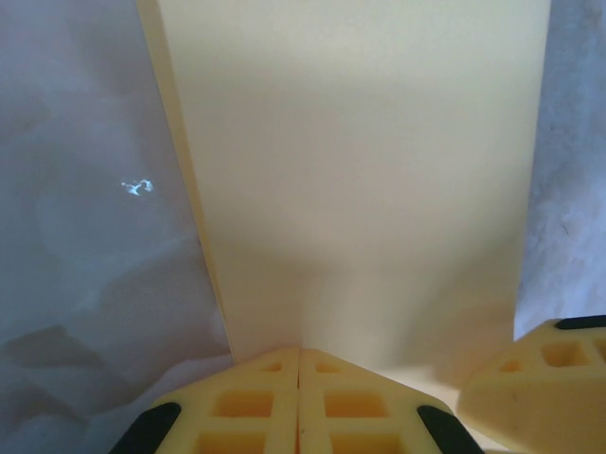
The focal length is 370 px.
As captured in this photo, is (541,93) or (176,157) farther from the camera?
(541,93)

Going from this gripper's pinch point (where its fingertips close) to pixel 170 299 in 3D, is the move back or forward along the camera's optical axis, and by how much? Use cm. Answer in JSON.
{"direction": "back", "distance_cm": 2.0}

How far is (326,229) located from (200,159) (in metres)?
0.03

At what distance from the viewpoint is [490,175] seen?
0.13 meters

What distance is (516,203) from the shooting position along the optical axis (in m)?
0.14

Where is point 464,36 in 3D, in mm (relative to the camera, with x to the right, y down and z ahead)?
(48, -55, 105)

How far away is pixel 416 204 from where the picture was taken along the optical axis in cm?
10.7

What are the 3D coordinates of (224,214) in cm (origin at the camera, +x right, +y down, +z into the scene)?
(-1.5, -0.3, 7.7)

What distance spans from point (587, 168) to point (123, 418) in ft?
0.73

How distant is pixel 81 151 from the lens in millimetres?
61

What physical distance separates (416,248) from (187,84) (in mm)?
76

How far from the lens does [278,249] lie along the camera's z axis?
0.09 m

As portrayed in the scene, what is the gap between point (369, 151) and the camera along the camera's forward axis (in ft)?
0.31

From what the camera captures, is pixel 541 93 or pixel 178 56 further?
pixel 541 93

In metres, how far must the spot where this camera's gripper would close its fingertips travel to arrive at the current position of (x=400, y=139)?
0.06

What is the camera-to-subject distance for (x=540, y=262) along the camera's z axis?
0.17 metres

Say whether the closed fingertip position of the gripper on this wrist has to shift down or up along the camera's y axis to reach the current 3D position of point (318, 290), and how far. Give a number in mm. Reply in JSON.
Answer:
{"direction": "up", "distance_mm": 19}

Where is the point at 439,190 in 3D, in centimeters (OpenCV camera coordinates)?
(4.3, -1.2, 11.2)

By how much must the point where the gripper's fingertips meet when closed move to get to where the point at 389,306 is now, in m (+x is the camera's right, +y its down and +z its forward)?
(0.026, -0.012, 0.014)

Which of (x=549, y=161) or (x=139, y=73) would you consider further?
(x=549, y=161)

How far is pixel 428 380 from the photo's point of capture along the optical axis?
127mm

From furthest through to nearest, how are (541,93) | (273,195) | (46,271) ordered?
(541,93) → (273,195) → (46,271)

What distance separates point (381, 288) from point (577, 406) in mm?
49

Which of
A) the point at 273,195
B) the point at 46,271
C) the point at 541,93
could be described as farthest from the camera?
the point at 541,93

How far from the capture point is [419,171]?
0.346 ft

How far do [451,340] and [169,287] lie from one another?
102 millimetres
